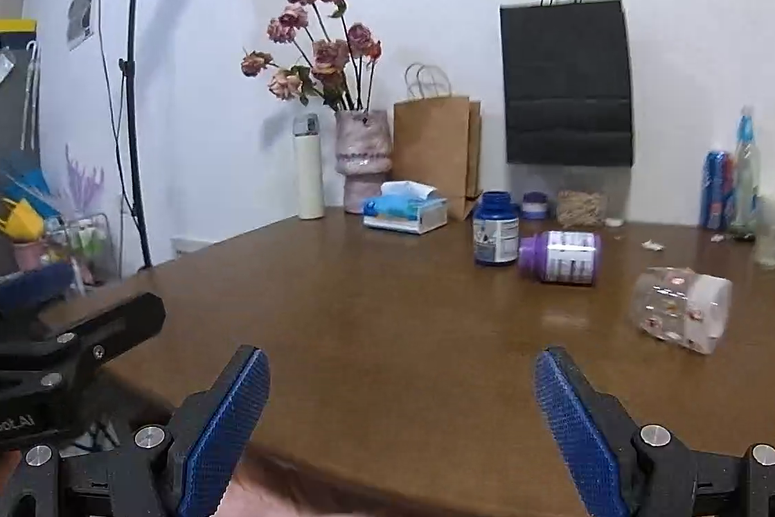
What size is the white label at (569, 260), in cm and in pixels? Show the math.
Physical size ≈ 6.0 cm
Endpoints: (568, 282), (572, 232)
Size in the image = sqrt((572 - 568)^2 + (282 - 232)^2) = 50 px
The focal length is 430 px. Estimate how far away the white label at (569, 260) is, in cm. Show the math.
Distance from the camera = focal length * physical size / size in the image = 430 * 6.0 / 50 = 51.6 cm
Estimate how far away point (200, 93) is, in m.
1.249
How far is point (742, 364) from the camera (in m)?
0.275
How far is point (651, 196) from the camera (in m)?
0.807
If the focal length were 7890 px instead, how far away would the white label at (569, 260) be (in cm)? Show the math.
Distance from the camera = focal length * physical size / size in the image = 7890 * 6.0 / 50 = 946.8 cm
